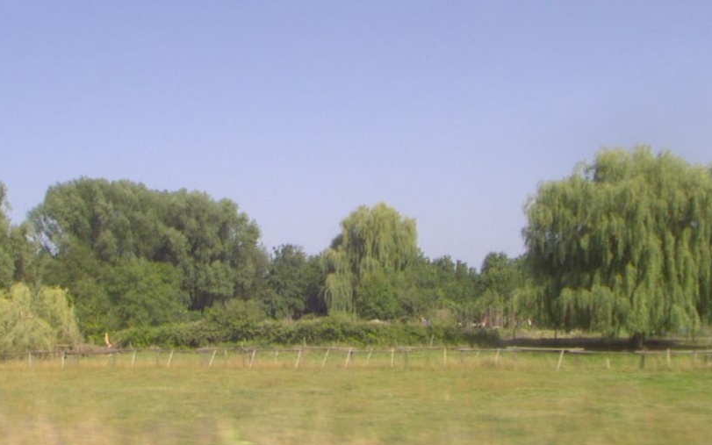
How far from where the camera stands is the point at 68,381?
42924mm

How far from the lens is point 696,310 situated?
185 feet

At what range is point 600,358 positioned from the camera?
185ft

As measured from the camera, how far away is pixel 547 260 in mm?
63000

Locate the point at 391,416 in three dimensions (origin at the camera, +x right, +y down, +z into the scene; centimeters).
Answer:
(107, 568, 2595)

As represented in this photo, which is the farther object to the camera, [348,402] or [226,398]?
[226,398]

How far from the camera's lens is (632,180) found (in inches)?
2394

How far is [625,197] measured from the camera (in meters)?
57.3

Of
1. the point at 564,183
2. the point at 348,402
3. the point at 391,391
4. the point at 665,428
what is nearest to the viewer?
the point at 665,428

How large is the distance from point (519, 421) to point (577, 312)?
3673 centimetres

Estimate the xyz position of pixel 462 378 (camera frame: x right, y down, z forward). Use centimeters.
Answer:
(518, 742, 4248)

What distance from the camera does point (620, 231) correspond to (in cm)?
5630

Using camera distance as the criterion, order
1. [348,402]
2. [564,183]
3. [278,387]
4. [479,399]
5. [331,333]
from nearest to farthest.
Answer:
[348,402]
[479,399]
[278,387]
[564,183]
[331,333]

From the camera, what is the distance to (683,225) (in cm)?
5751

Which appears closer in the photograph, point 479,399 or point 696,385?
point 479,399

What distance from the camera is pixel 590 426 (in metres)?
22.5

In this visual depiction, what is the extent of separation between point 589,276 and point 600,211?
4.44 metres

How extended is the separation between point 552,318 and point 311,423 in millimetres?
40199

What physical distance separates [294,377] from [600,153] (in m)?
32.1

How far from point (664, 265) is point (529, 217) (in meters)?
8.95

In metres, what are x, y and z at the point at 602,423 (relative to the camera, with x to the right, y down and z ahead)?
(6.37, 5.05, 22.71)

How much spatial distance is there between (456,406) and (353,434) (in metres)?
8.18

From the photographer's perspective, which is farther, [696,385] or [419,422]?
[696,385]
